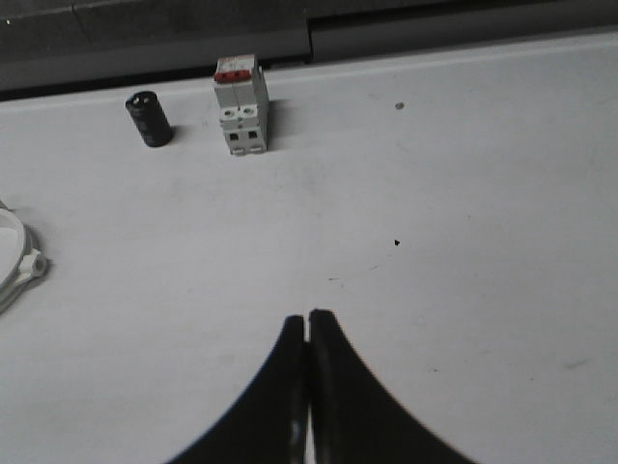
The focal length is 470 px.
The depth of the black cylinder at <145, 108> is 43.9 cm.
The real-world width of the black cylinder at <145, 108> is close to 2.8 cm.
